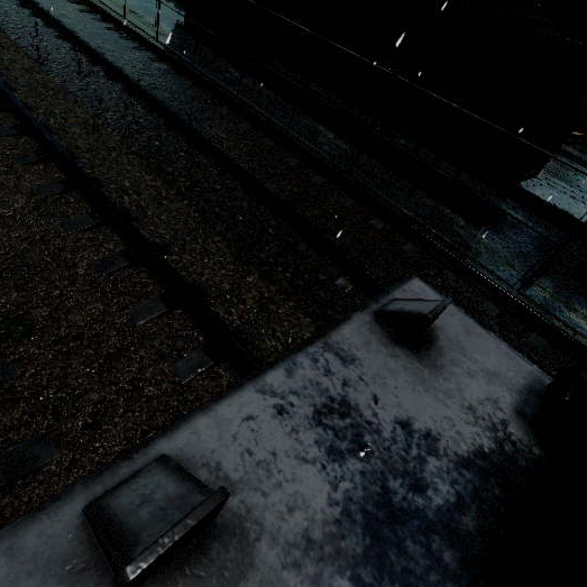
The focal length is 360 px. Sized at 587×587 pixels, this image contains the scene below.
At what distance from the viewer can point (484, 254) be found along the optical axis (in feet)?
25.6

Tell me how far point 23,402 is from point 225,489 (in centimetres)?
237

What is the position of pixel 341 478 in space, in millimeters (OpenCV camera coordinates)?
(186, 725, 1425)

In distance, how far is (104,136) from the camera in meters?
5.83

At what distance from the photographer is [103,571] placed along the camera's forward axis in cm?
100

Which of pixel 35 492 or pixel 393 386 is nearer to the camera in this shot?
pixel 393 386

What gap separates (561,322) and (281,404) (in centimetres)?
665

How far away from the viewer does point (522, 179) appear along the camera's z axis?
921 centimetres

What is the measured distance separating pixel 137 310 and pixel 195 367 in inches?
33.6

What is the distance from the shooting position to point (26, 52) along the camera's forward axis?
7.31m

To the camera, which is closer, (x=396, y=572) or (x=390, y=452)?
(x=396, y=572)

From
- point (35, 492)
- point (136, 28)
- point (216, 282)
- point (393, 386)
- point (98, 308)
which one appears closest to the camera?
point (393, 386)

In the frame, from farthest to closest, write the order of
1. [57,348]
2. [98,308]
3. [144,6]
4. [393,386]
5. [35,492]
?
[144,6]
[98,308]
[57,348]
[35,492]
[393,386]

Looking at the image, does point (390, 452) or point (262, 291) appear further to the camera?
point (262, 291)

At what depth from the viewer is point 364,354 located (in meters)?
1.96

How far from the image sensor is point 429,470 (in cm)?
158

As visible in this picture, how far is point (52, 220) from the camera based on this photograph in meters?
3.96

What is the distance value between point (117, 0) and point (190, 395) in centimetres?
1955

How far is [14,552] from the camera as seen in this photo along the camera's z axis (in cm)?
97

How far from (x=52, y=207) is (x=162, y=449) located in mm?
4006

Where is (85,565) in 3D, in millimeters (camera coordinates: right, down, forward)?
(-583, 761, 1001)

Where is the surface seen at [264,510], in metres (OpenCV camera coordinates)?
(-0.10, 0.75, 1.25)

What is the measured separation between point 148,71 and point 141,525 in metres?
10.2
